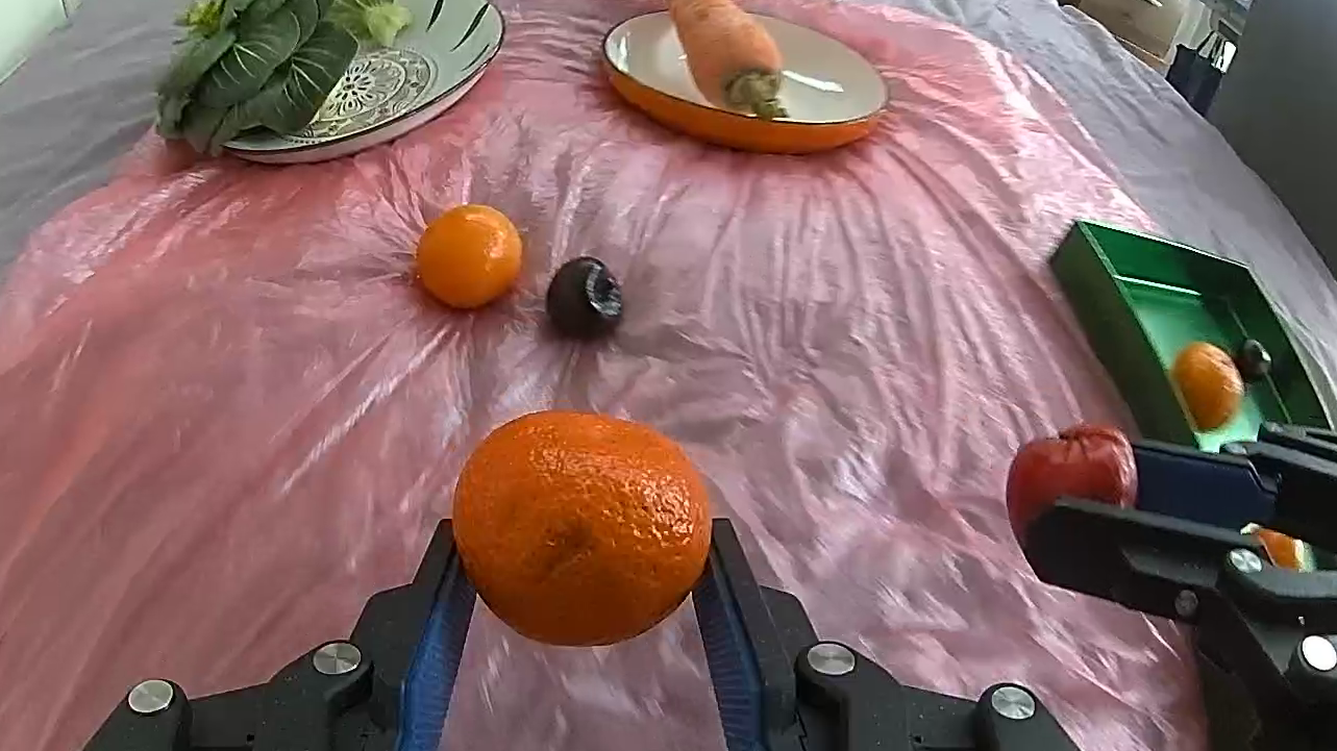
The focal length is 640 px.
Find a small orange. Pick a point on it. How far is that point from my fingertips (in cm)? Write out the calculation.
Where the fingertips would meet: pixel (576, 538), depth ≈ 13.1 cm
Small orange: pixel (584, 526), depth ≈ 9.4 cm
Forward = object depth − fingertip depth = 9.4 − 13.1 = -3.7 cm
Right of the fingertips ≈ 0.1 cm
Down from the fingertips ≈ -1.2 cm
Total distance = √(forward² + right² + down²) = √((-3.7)² + 0.1² + (-1.2)²) = 3.9 cm
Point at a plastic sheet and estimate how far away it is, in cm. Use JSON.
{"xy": [219, 418], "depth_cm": 18.0}
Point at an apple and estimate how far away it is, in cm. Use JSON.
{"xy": [1087, 460], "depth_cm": 10.1}
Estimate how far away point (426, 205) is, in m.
0.252
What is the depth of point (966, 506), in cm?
17.7
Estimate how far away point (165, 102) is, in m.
0.264
